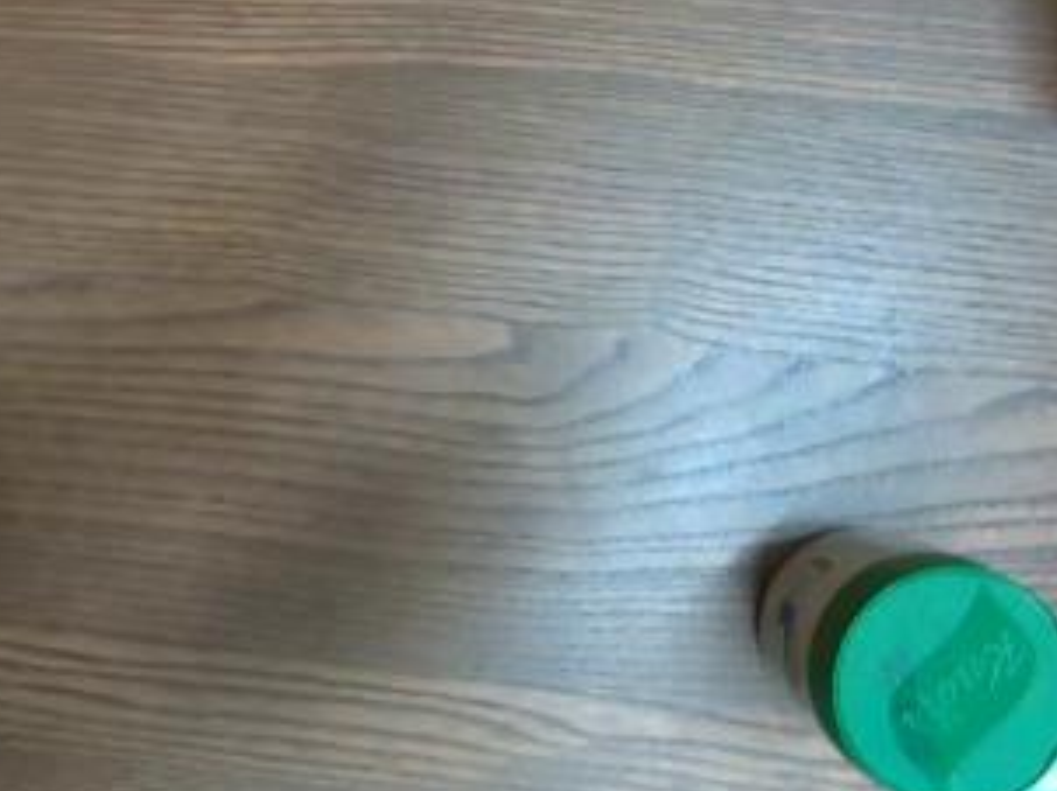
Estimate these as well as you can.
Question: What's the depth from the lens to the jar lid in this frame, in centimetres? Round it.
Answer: 30

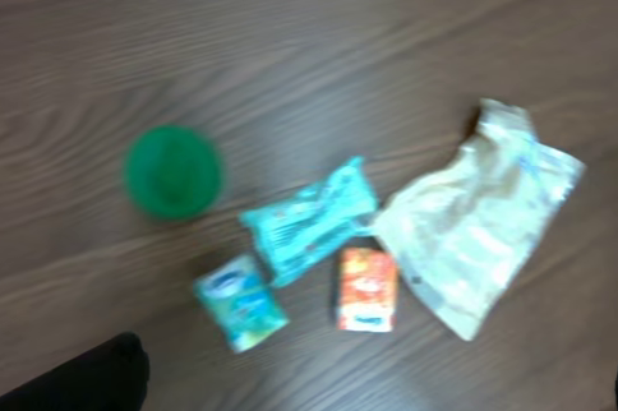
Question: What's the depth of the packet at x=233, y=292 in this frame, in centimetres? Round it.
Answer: 35

